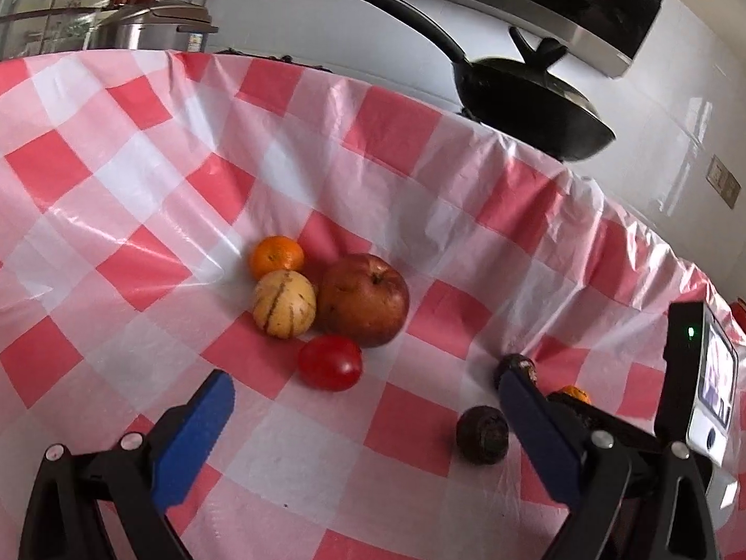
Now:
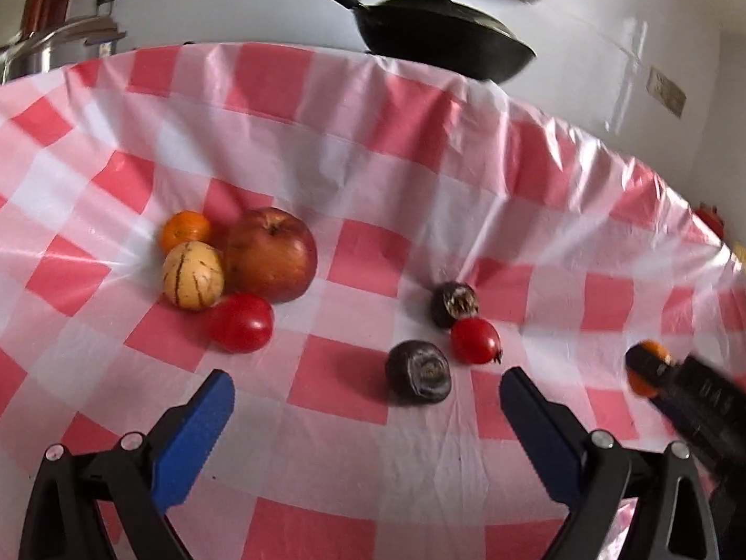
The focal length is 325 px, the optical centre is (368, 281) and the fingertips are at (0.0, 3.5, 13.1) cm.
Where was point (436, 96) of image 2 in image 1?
[544, 184]
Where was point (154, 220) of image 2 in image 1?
[244, 236]
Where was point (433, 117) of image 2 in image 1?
[538, 203]
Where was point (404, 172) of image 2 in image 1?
[500, 248]
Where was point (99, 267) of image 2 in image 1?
[180, 268]
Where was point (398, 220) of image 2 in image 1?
[483, 290]
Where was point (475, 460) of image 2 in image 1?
[514, 518]
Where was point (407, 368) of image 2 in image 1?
[479, 431]
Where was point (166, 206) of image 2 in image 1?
[259, 225]
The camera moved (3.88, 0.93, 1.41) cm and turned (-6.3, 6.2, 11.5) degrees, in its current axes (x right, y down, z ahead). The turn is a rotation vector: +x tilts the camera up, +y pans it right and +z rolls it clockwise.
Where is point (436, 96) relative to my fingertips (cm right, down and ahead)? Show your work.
In image 1: (544, 184)
Lens distortion: too large to triangulate
Depth by eye ≈ 17.8 cm
Right of the camera ≈ 4.3 cm
Down from the camera ≈ -11.6 cm
Offset = (right, down, depth) - fingertips = (4.3, -11.6, 17.8) - (0.0, 3.5, 13.1) = (4.3, -15.1, 4.7) cm
Would closing now pinch that exact spot? no
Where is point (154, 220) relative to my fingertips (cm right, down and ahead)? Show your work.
In image 1: (244, 236)
Lens distortion: too large to triangulate
Depth by eye ≈ 22.0 cm
Right of the camera ≈ -17.4 cm
Down from the camera ≈ -4.9 cm
Offset = (right, down, depth) - fingertips = (-17.4, -4.9, 22.0) - (0.0, 3.5, 13.1) = (-17.4, -8.4, 8.9) cm
Would closing now pinch that exact spot? no
